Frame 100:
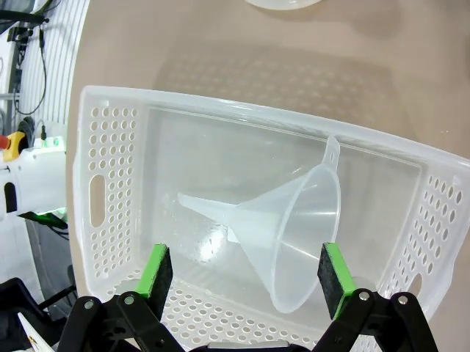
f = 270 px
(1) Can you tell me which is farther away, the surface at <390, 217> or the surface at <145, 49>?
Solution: surface at <145, 49>
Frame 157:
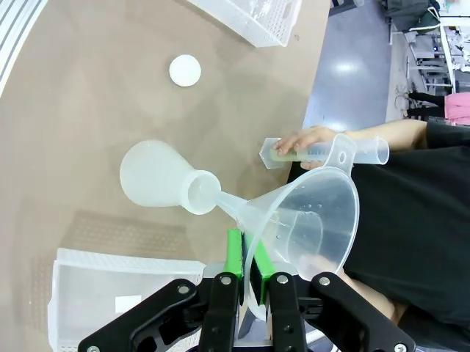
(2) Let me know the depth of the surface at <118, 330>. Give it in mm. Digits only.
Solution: 71
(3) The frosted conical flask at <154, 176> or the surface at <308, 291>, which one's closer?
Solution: surface at <308, 291>
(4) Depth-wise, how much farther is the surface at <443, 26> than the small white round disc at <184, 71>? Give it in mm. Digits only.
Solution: 1817
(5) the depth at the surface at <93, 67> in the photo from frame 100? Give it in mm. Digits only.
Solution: 273
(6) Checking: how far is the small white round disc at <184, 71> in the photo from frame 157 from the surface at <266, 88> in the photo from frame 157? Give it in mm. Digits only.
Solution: 198
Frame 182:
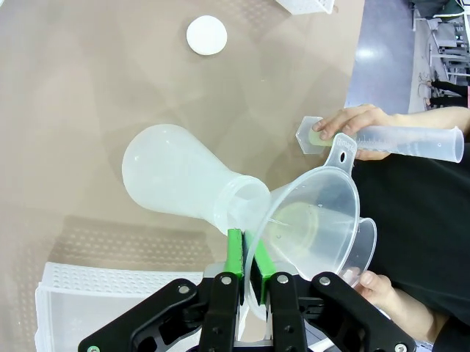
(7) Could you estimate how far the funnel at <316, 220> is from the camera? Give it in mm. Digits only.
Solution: 186
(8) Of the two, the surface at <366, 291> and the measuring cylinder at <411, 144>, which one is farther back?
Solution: surface at <366, 291>
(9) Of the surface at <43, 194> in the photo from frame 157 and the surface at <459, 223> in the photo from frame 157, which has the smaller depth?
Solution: surface at <43, 194> in the photo from frame 157
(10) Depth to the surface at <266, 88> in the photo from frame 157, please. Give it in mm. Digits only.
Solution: 537
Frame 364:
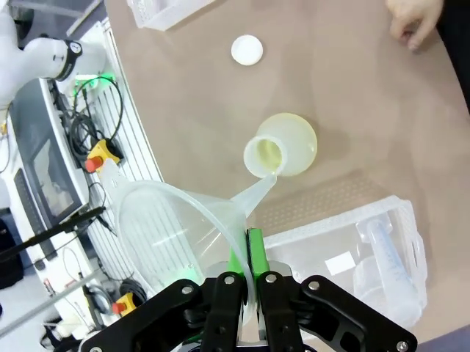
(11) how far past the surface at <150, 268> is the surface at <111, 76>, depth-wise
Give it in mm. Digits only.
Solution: 536
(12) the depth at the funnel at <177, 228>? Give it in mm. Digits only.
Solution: 158
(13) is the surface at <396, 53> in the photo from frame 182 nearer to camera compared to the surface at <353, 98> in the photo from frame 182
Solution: No.
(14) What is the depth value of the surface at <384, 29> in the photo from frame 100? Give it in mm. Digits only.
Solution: 163
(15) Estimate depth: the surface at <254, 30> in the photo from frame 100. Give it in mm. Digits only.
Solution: 201
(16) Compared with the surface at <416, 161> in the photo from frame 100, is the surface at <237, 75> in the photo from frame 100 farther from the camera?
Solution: Yes.
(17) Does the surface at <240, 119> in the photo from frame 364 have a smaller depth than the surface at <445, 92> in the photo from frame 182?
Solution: Yes.
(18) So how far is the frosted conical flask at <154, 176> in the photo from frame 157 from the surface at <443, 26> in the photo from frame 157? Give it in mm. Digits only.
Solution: 3878
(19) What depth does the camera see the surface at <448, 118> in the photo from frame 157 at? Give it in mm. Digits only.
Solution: 2739
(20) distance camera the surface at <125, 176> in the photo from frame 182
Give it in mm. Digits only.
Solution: 295
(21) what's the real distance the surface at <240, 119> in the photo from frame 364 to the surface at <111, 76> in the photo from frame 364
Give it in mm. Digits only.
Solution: 493
